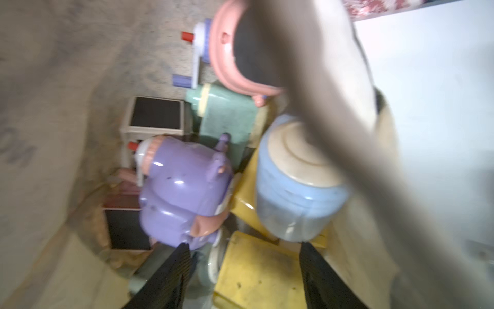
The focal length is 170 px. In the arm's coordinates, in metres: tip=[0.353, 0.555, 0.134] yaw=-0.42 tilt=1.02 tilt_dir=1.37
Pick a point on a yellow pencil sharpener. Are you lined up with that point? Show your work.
Yellow pencil sharpener: pixel (256, 275)
Spot straight below the gripper: (274, 254)
Error right in the image ≈ -0.016 m
Error up in the image ≈ -0.015 m
Image right, in the arm's axes = (cos(yaw), sin(yaw)) = (cos(-0.42), sin(-0.42)) = (0.913, -0.408)
Image up, in the arm's axes = (-sin(yaw), cos(yaw)) = (0.408, 0.913)
Move = error right × image right + error up × image up = -0.016 × (0.913, -0.408) + (-0.015) × (0.408, 0.913) = (-0.021, -0.007) m
Target = tip + move = (0.353, 0.555) + (-0.021, -0.007) = (0.332, 0.548) m
Distance to move = √((-0.021)² + (-0.007)²) = 0.022 m
Lined up (within 0.02 m)? 0.022 ≥ 0.02, so no
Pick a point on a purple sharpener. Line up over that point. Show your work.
Purple sharpener: pixel (184, 187)
Spot straight below the gripper: (274, 254)
Error right in the image ≈ -0.048 m
Error up in the image ≈ 0.040 m
Image right, in the arm's axes = (cos(yaw), sin(yaw)) = (cos(-0.42), sin(-0.42)) = (0.913, -0.408)
Image up, in the arm's axes = (-sin(yaw), cos(yaw)) = (0.408, 0.913)
Move = error right × image right + error up × image up = -0.048 × (0.913, -0.408) + 0.040 × (0.408, 0.913) = (-0.028, 0.056) m
Target = tip + move = (0.353, 0.555) + (-0.028, 0.056) = (0.325, 0.611) m
Distance to move = √((-0.028)² + 0.056²) = 0.063 m
Lined up before the move (within 0.02 m)? 0.063 ≥ 0.02, so no
